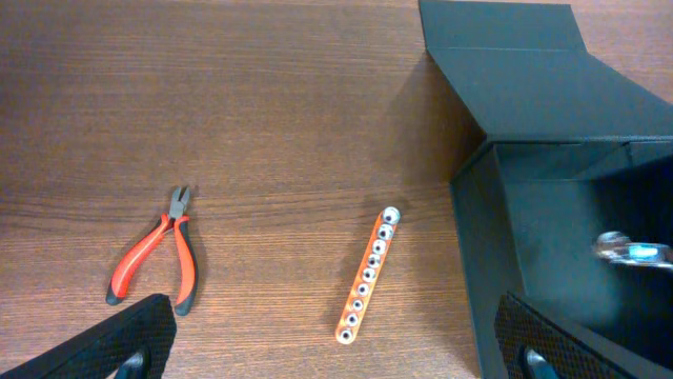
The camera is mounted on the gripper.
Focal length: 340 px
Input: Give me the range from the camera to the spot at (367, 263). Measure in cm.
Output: About 28.9 cm
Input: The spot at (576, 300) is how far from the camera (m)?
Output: About 0.307 m
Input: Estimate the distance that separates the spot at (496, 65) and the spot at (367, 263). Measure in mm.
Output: About 261 mm
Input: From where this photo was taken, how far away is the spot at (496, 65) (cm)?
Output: About 37.2 cm
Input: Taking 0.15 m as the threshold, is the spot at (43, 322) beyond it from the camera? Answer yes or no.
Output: Yes
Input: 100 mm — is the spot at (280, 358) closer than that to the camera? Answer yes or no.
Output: No
